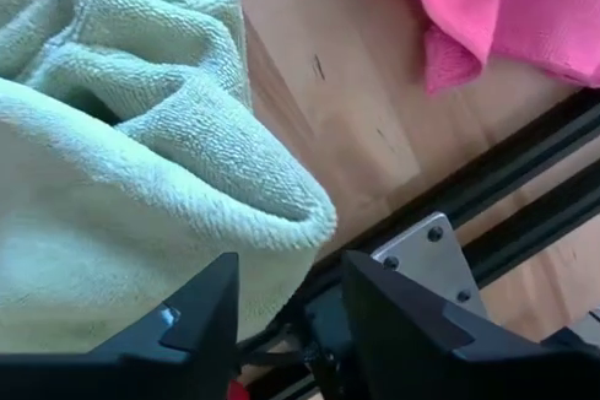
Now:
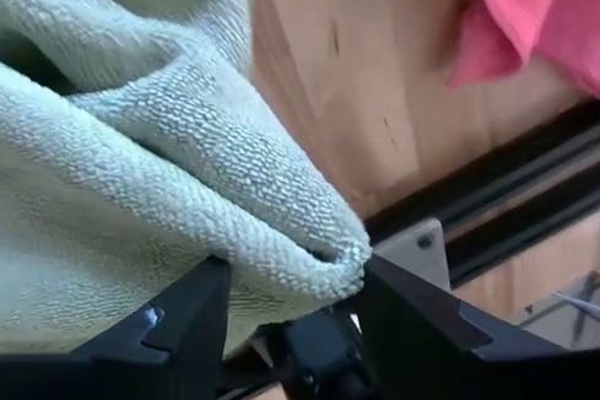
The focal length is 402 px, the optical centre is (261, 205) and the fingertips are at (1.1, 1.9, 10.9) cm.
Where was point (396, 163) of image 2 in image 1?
[399, 169]
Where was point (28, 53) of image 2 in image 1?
[89, 98]
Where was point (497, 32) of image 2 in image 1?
[455, 41]
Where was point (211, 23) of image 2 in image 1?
[212, 64]
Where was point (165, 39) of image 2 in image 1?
[175, 76]
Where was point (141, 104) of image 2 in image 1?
[157, 117]
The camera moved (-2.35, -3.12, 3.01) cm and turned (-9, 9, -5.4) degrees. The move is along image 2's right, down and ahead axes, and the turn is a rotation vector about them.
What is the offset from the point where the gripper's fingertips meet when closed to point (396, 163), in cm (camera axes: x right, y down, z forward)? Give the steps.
In image 1: (399, 169)
Lens distortion: small
Corrected for the turn = (399, 169) rotated by (9, -9, 5.4) degrees = (340, 117)
Shift in x = 340 − 396 = -56 px
Pixels from centre = 340 − 261 = 79 px
Depth = (focal length × move right − pixels from centre × move ahead) ÷ shift = (402 × (-2.35) − 79 × 3.01) ÷ (-56) = (-944.7 − 237.79) ÷ (-56) = -1182.49 ÷ (-56) = 21.1 cm
Right of the camera = (x − centre x) × depth ÷ focal length = (396 − 261) × 21.1 ÷ 402 = 7.1 cm
Down from the camera = (y − centre y) × depth ÷ focal length = (163 − 205) × 21.1 ÷ 402 = -2.2 cm
From the fingertips = (right, down, depth) − fingertips = (7.1, -2.2, 21.1) − (1.1, 1.9, 10.9) = (6.0, -4.1, 10.2) cm
Would the fingertips close on that exact spot? no
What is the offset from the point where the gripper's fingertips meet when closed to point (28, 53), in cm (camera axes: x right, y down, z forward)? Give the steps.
In image 1: (89, 98)
Lens distortion: small
Corrected for the turn = (89, 98) rotated by (9, -9, 5.4) degrees = (10, -8)
Shift in y = -8 − 53 = -61 px
Pixels from centre = -8 − 205 = -213 px
Depth = (focal length × move down − pixels from centre × move ahead) ÷ shift = (402 × (-3.12) − (-213) × 3.01) ÷ (-61) = (-1254.24 − (-641.13)) ÷ (-61) = -613.11 ÷ (-61) = 10.1 cm
Right of the camera = (x − centre x) × depth ÷ focal length = (28 − 261) × 10.1 ÷ 402 = -5.9 cm
Down from the camera = (y − centre y) × depth ÷ focal length = (53 − 205) × 10.1 ÷ 402 = -3.8 cm
From the fingertips = (right, down, depth) − fingertips = (-5.9, -3.8, 10.1) − (1.1, 1.9, 10.9) = (-7.0, -5.7, -0.8) cm
Would the fingertips close on that exact spot? no
